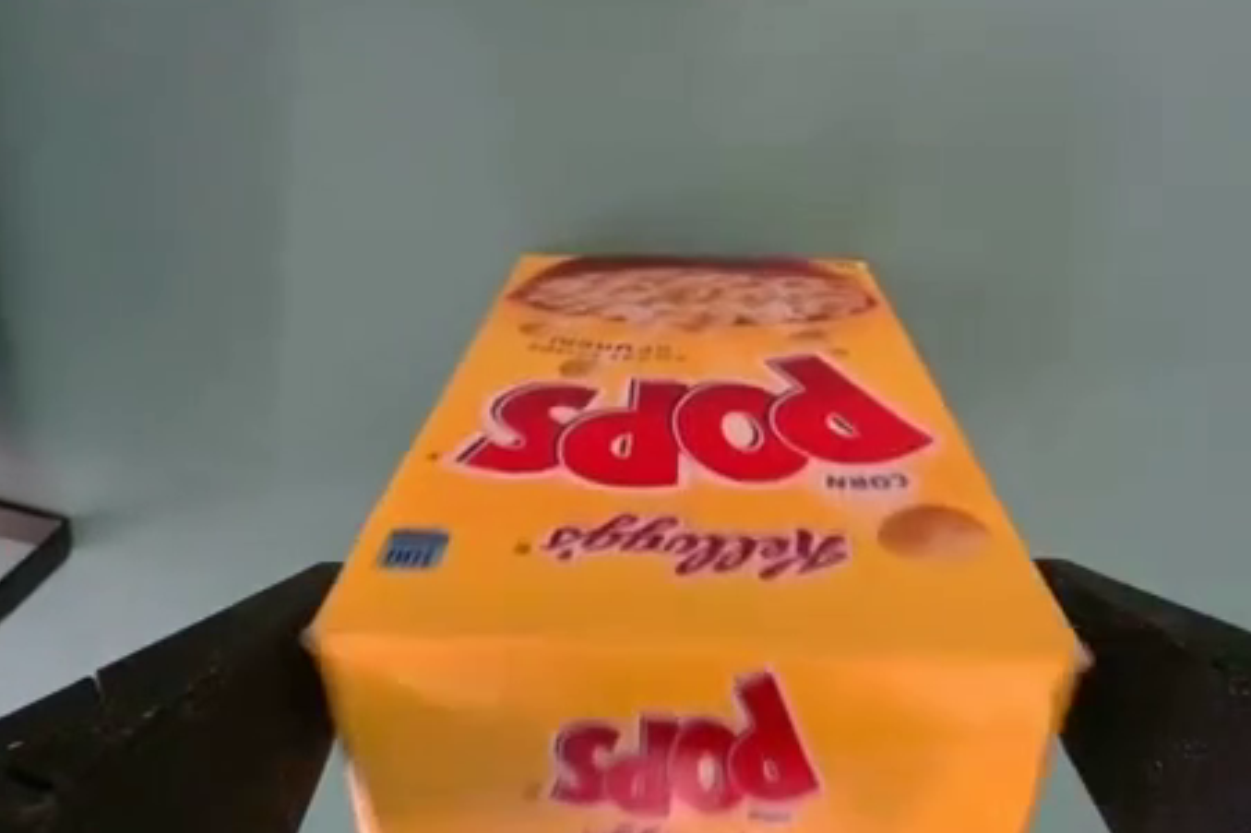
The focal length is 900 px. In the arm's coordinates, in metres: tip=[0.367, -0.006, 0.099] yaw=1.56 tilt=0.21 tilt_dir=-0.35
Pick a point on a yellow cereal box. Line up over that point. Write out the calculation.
Yellow cereal box: at (701, 660)
Going straight down, the gripper lands at: (712, 611)
Error right in the image ≈ -0.001 m
Error up in the image ≈ 0.014 m, after correcting for the viewing angle (in raw pixels, the point is below the landing spot)
Image right, in the arm's axes = (cos(yaw), sin(yaw)) = (cos(1.56), sin(1.56)) = (0.011, 1.000)
Image up, in the arm's axes = (-sin(yaw), cos(yaw)) = (-1.000, 0.011)
Move = error right · image right + error up · image up = -0.001 · (0.011, 1.000) + 0.014 · (-1.000, 0.011) = (-0.014, -0.001) m
Target = tip + move = (0.367, -0.006) + (-0.014, -0.001) = (0.353, -0.007) m
Distance to move = √((-0.014)² + (-0.001)²) = 0.014 m
Already lined up (within 0.02 m)? 0.014 < 0.02, so yes
